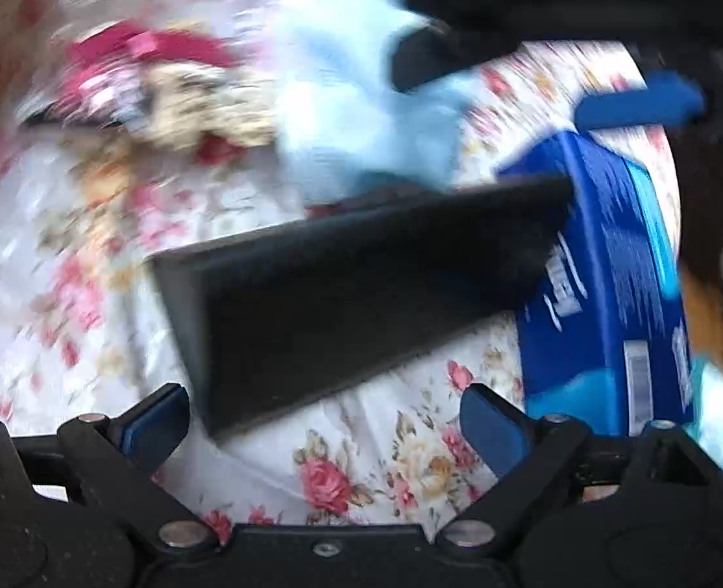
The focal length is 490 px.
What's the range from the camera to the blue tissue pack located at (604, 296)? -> approximately 19.5 centimeters
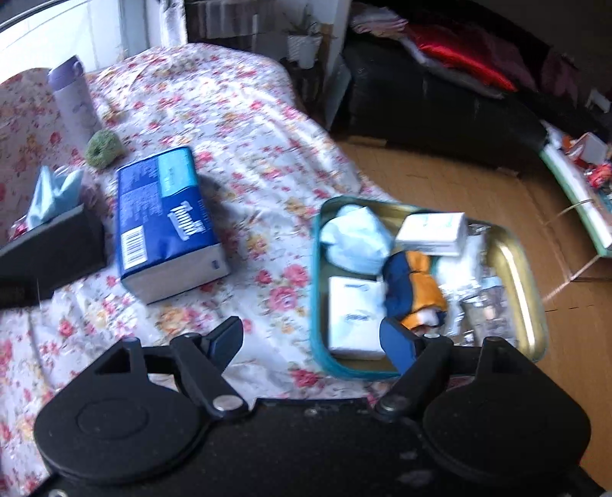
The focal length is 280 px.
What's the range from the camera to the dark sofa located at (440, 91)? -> approximately 87.2 centimeters
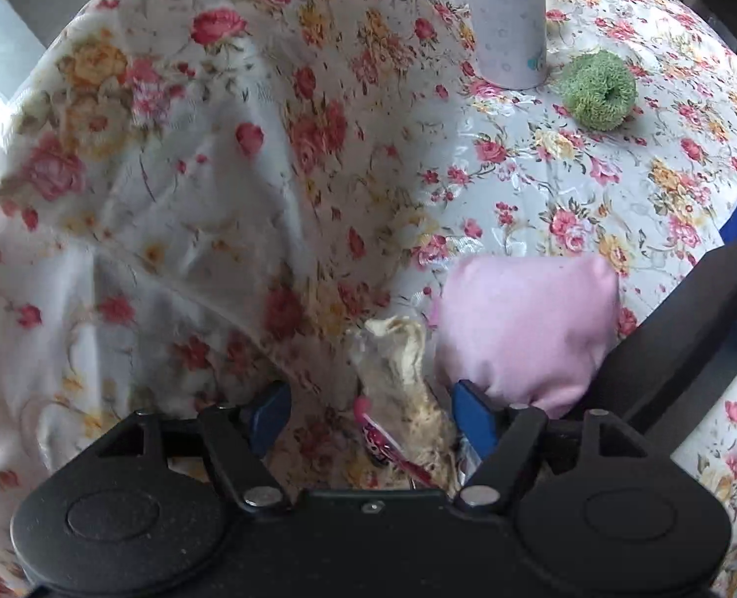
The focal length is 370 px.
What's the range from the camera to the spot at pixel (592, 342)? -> approximately 12.8 centimeters
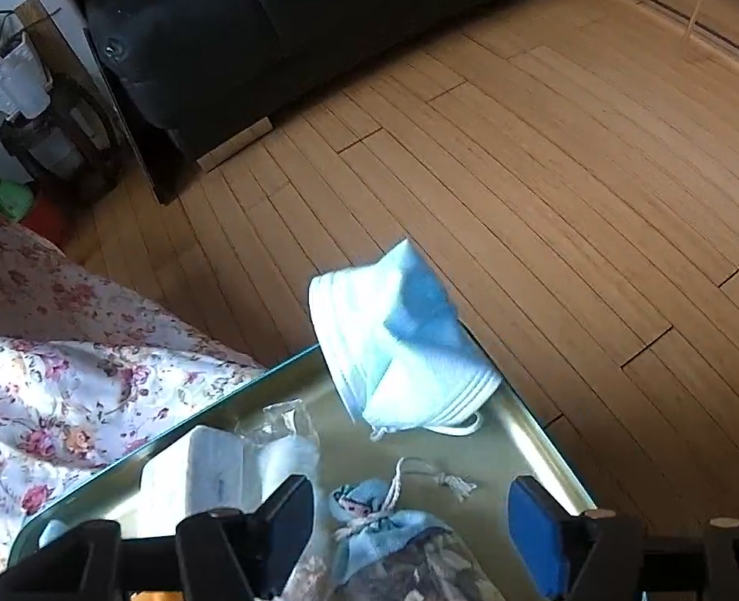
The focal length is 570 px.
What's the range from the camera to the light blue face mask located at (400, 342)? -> approximately 23.1 centimeters
